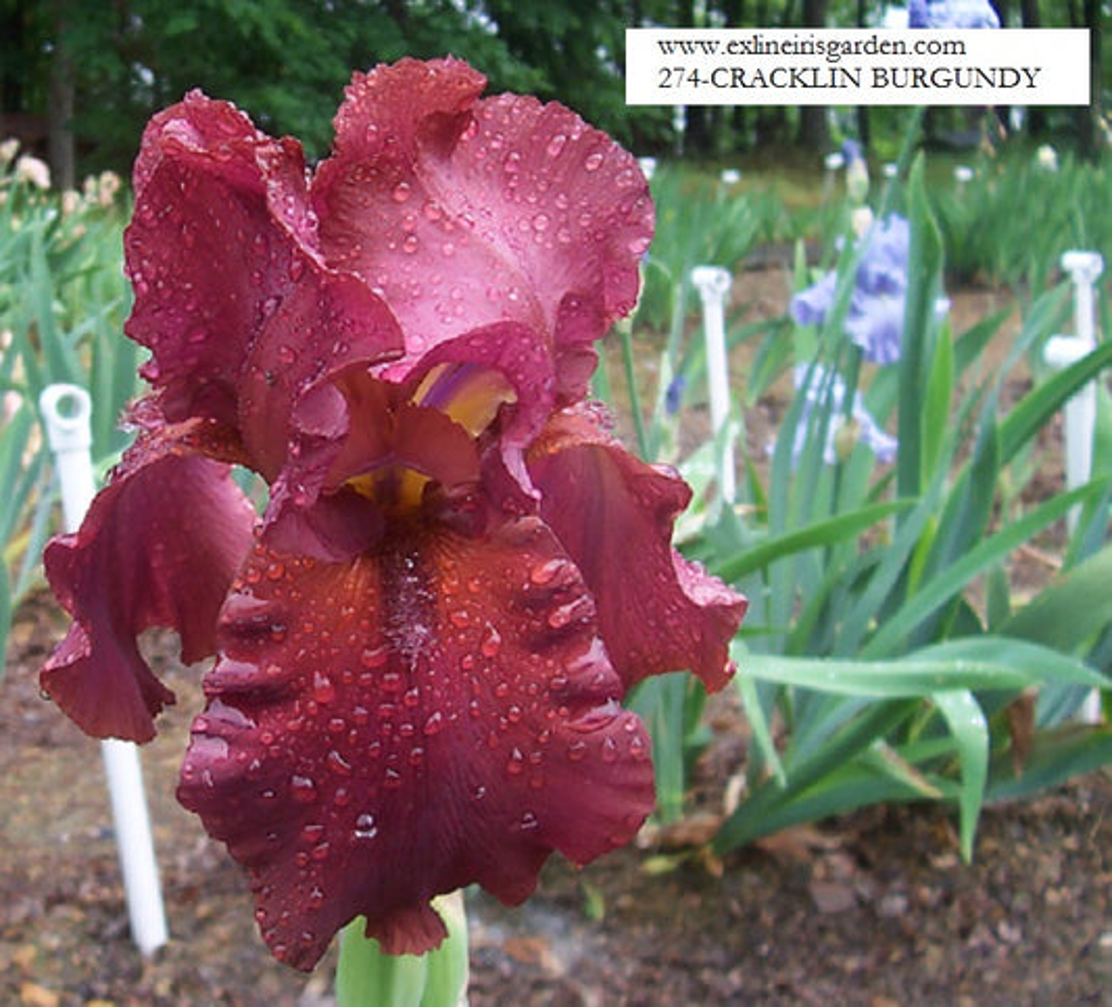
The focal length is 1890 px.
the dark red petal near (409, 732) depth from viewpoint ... 32cm
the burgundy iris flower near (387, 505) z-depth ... 35cm
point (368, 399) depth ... 34cm
